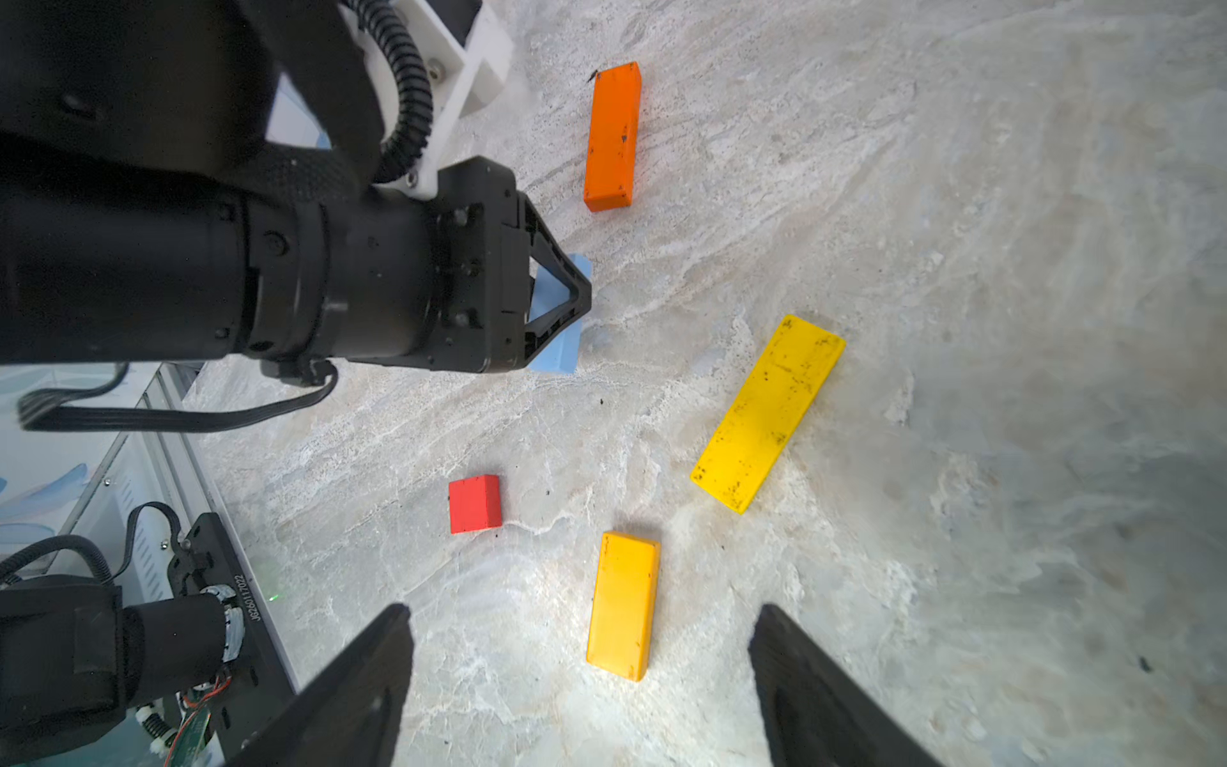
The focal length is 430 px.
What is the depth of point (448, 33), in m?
0.156
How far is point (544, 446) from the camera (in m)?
0.266
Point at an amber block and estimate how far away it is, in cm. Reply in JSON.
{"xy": [622, 606], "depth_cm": 21.4}
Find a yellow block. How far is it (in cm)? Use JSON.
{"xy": [768, 411], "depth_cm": 20.4}
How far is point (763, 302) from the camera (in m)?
0.230
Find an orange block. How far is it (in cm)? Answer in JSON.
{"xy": [613, 135], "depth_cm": 27.3}
